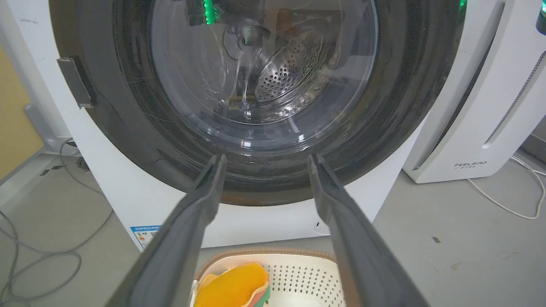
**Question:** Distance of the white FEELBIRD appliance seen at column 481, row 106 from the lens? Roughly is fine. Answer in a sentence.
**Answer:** Looking through the camera, the white FEELBIRD appliance seen at column 481, row 106 is about 58 centimetres away.

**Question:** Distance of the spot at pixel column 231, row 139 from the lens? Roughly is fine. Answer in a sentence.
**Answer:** Looking through the camera, the spot at pixel column 231, row 139 is about 38 centimetres away.

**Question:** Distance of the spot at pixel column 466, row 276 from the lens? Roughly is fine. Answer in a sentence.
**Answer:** Looking through the camera, the spot at pixel column 466, row 276 is about 52 centimetres away.

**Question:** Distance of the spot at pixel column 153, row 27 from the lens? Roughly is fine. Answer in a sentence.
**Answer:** Looking through the camera, the spot at pixel column 153, row 27 is about 26 centimetres away.

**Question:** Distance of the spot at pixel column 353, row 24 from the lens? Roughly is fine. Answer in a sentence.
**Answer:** Looking through the camera, the spot at pixel column 353, row 24 is about 30 centimetres away.

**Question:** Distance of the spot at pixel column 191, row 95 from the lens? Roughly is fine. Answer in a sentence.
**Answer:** Looking through the camera, the spot at pixel column 191, row 95 is about 34 centimetres away.

